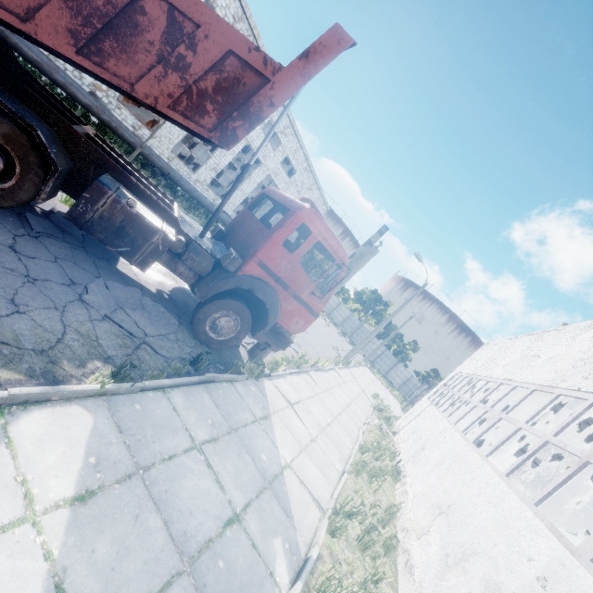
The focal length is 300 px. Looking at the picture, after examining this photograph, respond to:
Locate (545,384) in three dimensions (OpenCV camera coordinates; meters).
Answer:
(6.49, 2.31, 7.73)

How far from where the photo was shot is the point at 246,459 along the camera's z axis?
187 inches

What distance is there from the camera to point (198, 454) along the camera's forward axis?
4.03 meters

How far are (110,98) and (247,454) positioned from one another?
2086cm

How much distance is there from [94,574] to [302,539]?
9.97 ft

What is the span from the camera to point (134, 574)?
97.0 inches

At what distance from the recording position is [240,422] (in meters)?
5.41

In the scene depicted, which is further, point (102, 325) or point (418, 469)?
point (418, 469)

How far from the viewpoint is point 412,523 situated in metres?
6.96

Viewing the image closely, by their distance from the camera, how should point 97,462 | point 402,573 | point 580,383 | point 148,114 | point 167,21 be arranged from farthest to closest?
point 148,114
point 580,383
point 402,573
point 167,21
point 97,462

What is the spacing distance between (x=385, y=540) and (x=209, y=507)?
462 cm

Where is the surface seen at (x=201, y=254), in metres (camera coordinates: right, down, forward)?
(-1.96, -0.87, 6.11)

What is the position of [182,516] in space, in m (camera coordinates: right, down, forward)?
(-1.22, 2.35, 3.17)

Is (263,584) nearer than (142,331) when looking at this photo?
Yes

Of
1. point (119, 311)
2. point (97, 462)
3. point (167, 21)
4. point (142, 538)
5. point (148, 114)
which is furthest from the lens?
point (148, 114)

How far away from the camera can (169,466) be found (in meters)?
3.51

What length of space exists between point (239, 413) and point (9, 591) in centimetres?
383

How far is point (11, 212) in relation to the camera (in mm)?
4801

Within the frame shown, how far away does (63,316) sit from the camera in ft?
13.1

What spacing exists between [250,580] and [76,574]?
1.86 m

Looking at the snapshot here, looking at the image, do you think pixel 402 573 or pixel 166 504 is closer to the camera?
pixel 166 504

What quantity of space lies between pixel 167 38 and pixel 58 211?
3925mm

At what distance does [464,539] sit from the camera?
16.9 ft
